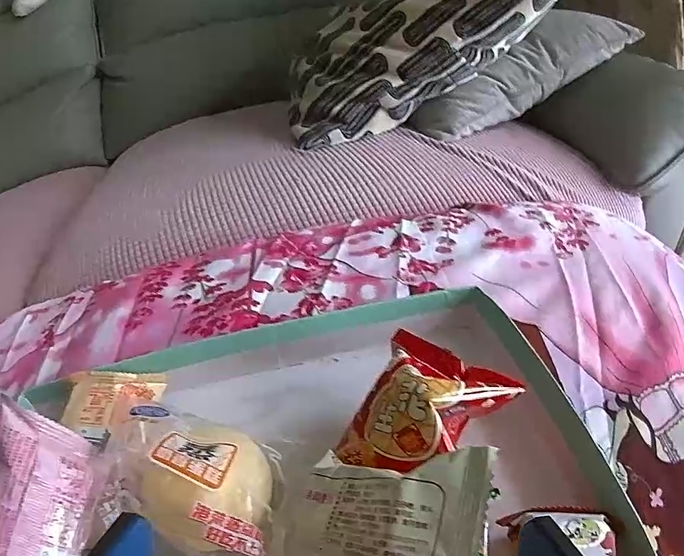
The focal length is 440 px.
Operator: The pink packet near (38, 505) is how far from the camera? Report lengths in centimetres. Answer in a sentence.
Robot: Relative to the camera, the pink packet near (38, 505) sits at a depth of 12.0 centimetres.
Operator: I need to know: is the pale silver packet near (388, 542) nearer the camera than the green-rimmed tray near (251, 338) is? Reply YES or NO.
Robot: YES
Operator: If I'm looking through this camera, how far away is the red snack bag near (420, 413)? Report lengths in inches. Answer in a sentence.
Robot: The red snack bag near (420, 413) has a depth from the camera of 6.1 inches.
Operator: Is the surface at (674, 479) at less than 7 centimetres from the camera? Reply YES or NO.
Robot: NO
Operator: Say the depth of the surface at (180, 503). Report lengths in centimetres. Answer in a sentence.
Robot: The surface at (180, 503) appears at a camera distance of 13.3 centimetres.
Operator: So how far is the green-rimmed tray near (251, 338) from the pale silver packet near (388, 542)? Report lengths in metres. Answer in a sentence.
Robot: In the real scene, the green-rimmed tray near (251, 338) and the pale silver packet near (388, 542) are separated by 0.148 metres, point to point.
